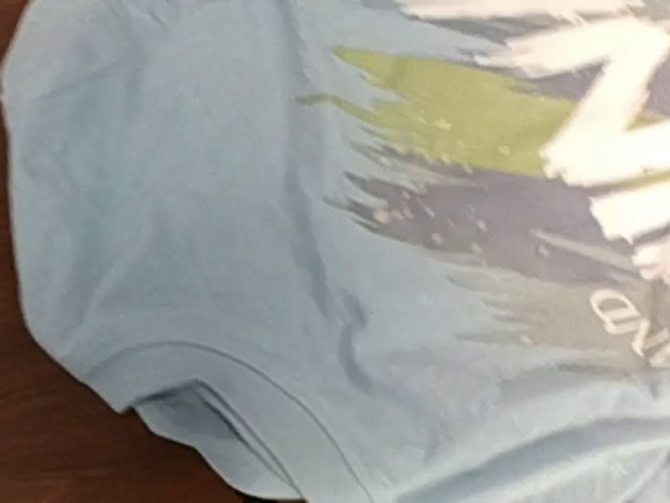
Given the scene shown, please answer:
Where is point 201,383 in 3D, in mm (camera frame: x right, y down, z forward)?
(-44, 44, 196)

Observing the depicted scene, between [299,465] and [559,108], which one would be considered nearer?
[299,465]

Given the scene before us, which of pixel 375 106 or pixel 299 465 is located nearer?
pixel 299 465

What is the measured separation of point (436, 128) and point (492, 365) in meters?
0.10

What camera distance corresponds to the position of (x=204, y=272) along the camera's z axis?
22.7 centimetres

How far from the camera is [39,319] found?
0.21m

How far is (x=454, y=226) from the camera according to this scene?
9.15 inches

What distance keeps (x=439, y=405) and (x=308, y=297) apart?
0.198 feet

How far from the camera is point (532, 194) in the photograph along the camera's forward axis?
0.780 ft

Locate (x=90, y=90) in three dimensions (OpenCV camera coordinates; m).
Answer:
(-0.101, -0.070, 0.239)

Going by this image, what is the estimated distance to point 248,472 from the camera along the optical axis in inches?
7.79

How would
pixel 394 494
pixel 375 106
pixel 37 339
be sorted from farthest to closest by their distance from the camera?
pixel 375 106 > pixel 37 339 > pixel 394 494

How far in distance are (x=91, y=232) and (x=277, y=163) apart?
78 millimetres

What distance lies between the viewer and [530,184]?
239 millimetres

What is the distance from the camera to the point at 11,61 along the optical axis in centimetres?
23.5

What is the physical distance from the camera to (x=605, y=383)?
0.20 metres

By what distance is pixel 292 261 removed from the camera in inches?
8.89

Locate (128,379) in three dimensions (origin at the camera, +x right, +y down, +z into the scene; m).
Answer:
(-0.071, 0.044, 0.198)

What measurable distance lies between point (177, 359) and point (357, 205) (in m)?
0.09

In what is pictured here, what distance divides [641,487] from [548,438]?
0.128 feet

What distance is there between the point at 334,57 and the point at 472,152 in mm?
69

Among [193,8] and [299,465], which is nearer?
[299,465]

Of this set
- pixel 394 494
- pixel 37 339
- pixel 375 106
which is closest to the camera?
pixel 394 494
